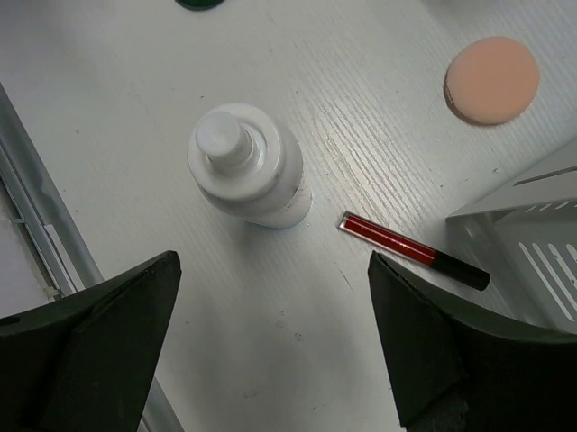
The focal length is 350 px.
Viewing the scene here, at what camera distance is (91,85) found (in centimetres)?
27.5

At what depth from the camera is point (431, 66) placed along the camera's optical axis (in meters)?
0.251

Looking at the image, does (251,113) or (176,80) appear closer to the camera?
(251,113)

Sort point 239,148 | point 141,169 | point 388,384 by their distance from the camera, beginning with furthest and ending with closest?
point 141,169 > point 388,384 > point 239,148

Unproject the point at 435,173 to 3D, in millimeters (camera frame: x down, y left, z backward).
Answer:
(-34, -103, -247)

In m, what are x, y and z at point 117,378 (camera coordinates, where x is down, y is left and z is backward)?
(0.044, 0.048, -0.098)

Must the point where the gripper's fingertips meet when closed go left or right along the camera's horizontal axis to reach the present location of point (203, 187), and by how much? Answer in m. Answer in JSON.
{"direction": "left", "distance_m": 0.023}

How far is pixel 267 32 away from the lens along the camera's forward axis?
0.264 metres

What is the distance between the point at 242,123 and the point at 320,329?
17.3 centimetres

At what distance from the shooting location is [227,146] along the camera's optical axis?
0.330 ft

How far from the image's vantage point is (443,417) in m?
0.082

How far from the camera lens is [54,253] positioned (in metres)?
0.270

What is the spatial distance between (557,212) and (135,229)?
0.257m

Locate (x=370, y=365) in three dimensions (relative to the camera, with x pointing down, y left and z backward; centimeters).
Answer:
(10.0, -5.6, -24.3)

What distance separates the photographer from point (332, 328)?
24.7cm

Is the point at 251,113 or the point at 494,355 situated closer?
the point at 494,355

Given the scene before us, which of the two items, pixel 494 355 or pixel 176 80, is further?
pixel 176 80

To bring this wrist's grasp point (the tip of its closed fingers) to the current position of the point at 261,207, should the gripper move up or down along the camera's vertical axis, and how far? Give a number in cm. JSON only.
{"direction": "up", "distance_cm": 2.2}

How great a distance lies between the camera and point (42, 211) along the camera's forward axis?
27.3 centimetres

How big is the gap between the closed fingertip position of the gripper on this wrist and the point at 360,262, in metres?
0.114

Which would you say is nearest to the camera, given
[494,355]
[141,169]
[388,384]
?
[494,355]

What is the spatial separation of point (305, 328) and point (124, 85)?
0.753 ft

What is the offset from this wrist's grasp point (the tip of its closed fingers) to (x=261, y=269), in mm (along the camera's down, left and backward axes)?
(18, 14, -105)

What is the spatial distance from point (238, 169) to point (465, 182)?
0.625 feet

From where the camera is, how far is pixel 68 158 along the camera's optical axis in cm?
27.3

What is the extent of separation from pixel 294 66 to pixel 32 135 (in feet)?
0.699

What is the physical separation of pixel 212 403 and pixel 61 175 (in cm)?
20.8
